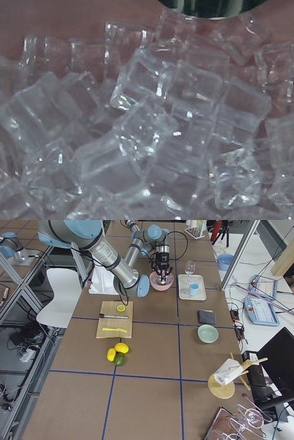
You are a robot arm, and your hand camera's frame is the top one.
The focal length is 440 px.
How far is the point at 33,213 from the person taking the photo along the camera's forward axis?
0.503 feet

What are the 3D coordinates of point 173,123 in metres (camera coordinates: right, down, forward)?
(0.012, 0.006, 0.191)

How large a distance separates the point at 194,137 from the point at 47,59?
80mm

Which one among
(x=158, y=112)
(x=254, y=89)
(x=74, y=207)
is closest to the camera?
(x=74, y=207)

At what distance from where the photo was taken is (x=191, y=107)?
0.660 ft

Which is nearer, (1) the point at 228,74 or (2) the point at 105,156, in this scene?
(2) the point at 105,156

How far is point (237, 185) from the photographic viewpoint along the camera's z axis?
0.18 m

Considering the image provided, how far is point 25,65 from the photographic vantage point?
203 millimetres

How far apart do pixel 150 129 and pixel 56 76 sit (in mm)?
58

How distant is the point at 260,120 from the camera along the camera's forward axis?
212 mm

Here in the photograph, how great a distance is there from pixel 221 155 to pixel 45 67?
0.09 metres

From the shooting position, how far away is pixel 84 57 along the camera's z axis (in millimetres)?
227

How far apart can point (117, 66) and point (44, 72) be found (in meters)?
0.04

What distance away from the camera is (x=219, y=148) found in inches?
7.65

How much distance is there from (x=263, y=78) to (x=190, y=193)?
8.5 cm

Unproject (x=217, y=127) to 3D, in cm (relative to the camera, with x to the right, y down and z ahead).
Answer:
(3.2, 0.8, 19.9)

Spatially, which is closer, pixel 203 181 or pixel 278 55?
pixel 203 181

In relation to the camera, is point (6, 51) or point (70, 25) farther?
point (70, 25)

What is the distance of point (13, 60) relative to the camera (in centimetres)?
19.8

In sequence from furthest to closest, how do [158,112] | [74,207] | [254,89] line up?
[254,89]
[158,112]
[74,207]

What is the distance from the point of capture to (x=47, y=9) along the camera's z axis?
22.1cm

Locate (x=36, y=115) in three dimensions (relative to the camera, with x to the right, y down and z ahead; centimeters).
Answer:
(-4.5, 0.2, 18.2)

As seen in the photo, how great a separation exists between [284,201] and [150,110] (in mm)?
69
